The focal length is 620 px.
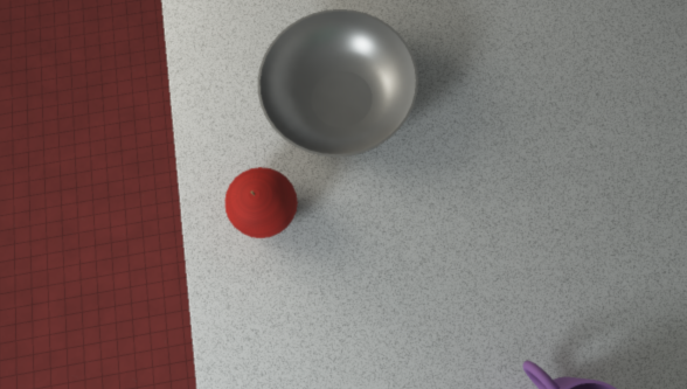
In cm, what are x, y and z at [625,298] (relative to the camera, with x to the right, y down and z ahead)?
(31.6, 11.6, 67.0)

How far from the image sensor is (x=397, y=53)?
0.727 meters

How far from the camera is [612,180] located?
0.704 m

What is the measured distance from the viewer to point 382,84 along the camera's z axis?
2.462 ft

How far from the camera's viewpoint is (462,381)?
2.178 ft

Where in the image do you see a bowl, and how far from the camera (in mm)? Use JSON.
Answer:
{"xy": [338, 83], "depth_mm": 760}

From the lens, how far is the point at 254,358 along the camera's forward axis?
69.0 centimetres

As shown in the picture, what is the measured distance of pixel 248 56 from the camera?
78.3cm

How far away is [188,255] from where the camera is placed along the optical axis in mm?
725

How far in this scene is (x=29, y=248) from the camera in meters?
1.731
